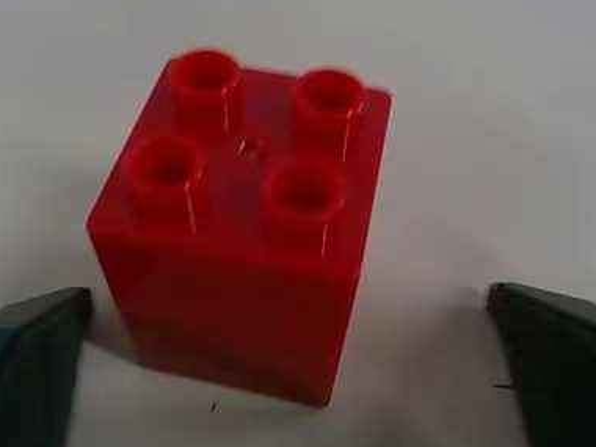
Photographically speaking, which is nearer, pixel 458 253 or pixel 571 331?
pixel 571 331

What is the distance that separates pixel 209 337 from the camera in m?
0.084

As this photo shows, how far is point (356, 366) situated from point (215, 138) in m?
0.045

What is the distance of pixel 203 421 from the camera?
0.096 metres

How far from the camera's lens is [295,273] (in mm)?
73

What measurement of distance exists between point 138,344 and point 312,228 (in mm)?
34

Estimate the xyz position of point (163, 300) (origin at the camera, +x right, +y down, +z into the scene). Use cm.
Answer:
(-1.8, 1.0, 8.1)

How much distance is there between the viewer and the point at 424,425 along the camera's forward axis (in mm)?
95

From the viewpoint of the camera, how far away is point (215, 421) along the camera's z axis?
0.096m

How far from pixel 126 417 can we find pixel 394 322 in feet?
0.154

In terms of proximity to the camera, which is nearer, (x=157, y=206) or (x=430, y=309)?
(x=157, y=206)

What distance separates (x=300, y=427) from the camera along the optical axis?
0.314 feet

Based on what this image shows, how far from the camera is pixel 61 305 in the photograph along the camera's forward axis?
0.085m

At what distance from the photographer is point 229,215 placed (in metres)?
0.075

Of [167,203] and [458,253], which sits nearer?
[167,203]

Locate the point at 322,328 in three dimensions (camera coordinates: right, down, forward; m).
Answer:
(0.003, 0.014, 0.082)

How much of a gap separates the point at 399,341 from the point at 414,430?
1.5cm

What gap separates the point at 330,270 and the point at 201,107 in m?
0.027

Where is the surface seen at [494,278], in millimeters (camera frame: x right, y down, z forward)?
(34, 10, 110)

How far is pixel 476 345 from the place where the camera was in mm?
103
